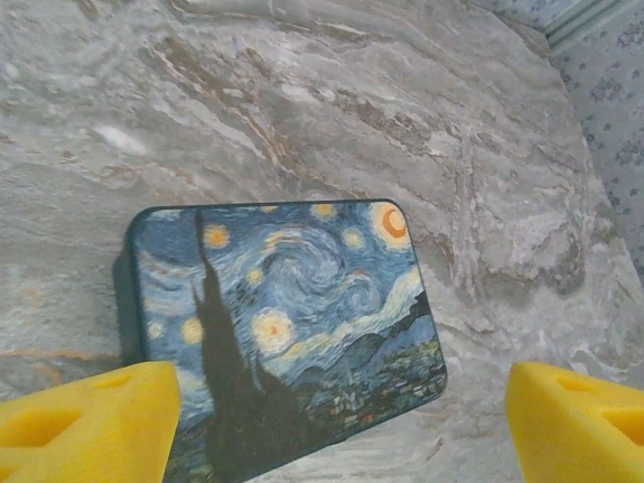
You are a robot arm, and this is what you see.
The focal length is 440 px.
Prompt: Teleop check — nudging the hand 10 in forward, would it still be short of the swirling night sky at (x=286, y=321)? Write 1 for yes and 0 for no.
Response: 0

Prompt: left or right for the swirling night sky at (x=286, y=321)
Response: left

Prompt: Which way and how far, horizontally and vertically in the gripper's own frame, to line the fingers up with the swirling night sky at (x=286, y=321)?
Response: left: 1.0 in; down: 2.8 in

